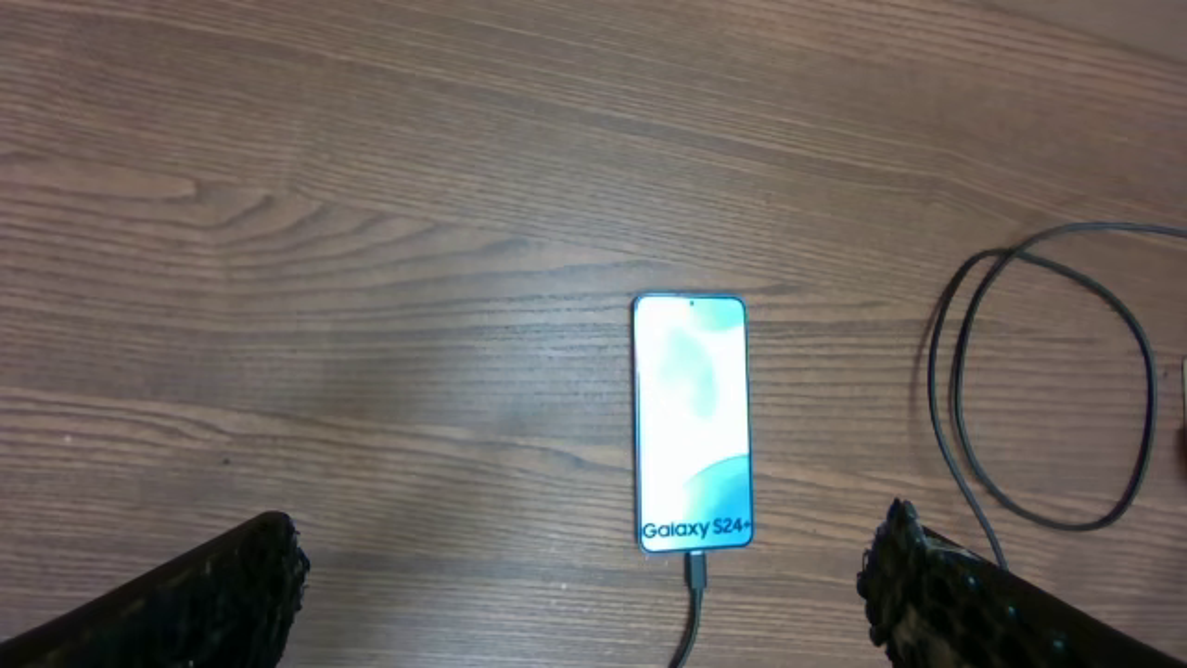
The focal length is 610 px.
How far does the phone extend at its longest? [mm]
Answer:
156
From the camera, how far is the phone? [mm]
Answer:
371
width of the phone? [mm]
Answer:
72
